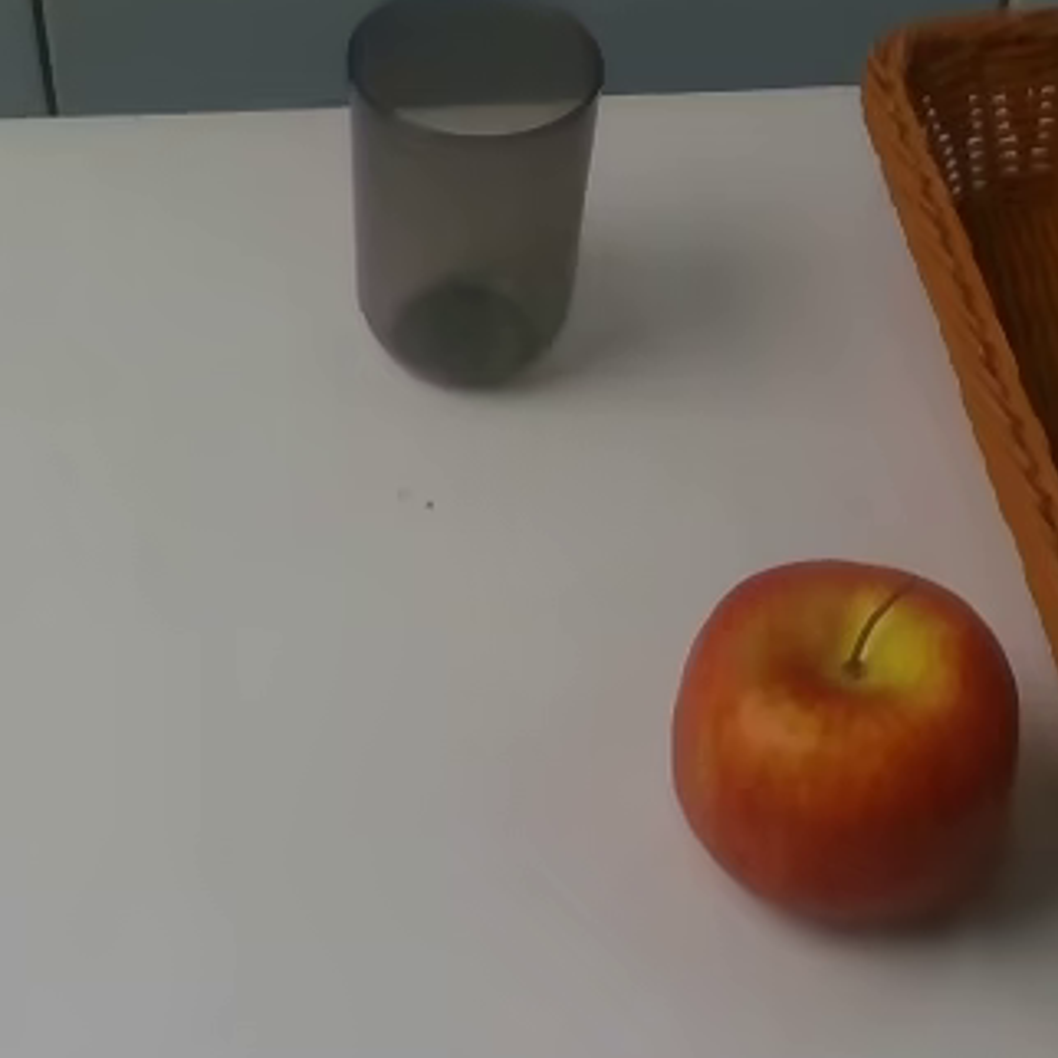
The width across the red apple at pixel [846, 714] works out to 3.0 inches.
In this image, the depth of the woven orange basket at pixel [1026, 129] is roughly 24.8 inches.
The camera is separated from the grey translucent cup at pixel [471, 80] by 22.0 inches.
